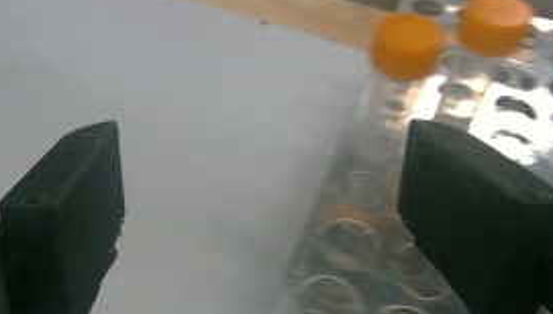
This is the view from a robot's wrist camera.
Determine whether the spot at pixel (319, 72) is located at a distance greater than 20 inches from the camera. No
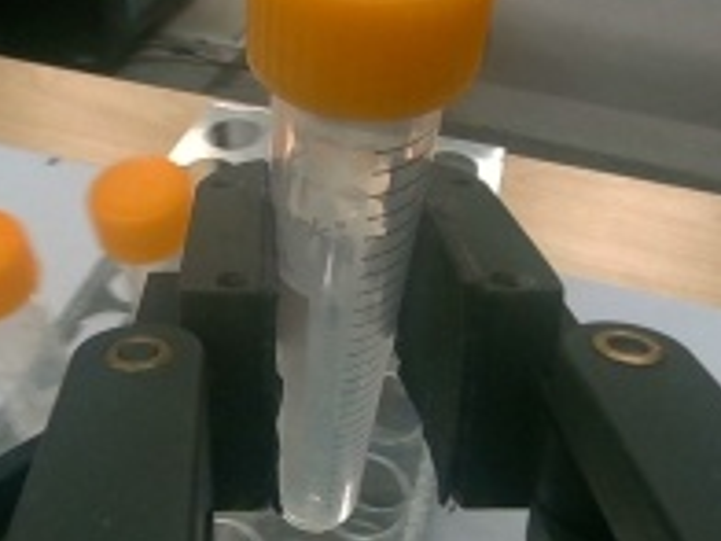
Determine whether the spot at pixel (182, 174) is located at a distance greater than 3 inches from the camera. Yes
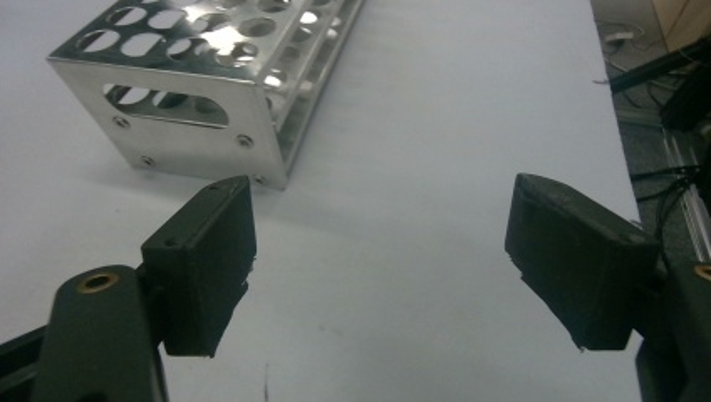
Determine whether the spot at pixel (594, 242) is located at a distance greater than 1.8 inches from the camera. Yes
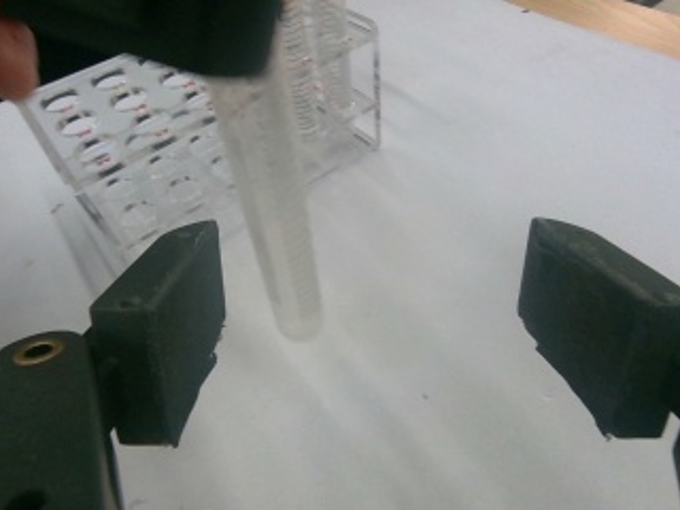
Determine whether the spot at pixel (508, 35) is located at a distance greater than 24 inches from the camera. No
